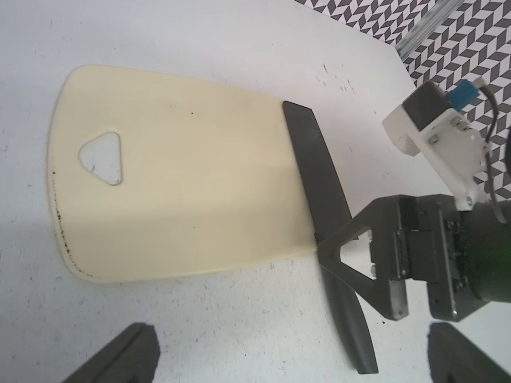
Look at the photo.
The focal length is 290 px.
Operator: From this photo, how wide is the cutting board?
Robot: My estimate is 9.8 in.
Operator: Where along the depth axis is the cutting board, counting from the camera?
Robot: I'd estimate 10.4 in.
